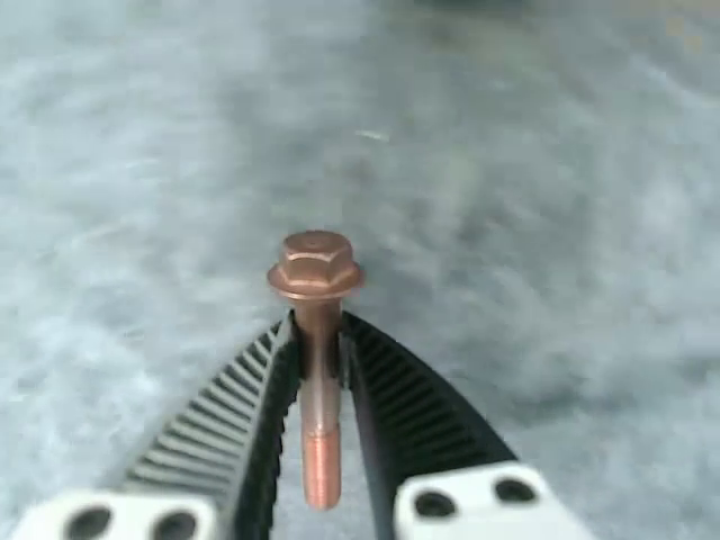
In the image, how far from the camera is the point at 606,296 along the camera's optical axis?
131 millimetres

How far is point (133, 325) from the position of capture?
0.13 meters

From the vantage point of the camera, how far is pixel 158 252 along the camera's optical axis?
123 mm

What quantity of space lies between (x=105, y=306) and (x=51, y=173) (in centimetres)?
3.4

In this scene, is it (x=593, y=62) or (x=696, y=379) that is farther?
(x=696, y=379)

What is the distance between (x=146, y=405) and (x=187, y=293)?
0.113 ft

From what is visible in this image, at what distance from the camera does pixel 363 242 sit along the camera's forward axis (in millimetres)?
124

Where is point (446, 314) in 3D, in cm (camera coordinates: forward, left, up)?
(13.1, -2.3, -1.1)

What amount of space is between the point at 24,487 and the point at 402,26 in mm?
158

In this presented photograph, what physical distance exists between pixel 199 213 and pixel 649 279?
4.47 inches

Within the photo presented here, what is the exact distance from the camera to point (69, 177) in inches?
4.63

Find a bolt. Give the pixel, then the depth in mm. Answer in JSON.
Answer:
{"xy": [315, 270], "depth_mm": 107}

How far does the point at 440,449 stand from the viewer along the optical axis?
0.08 m

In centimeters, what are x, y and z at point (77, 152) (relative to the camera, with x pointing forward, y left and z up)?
(11.6, 6.4, 2.7)

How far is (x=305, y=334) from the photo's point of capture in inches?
4.41

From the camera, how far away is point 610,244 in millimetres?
127
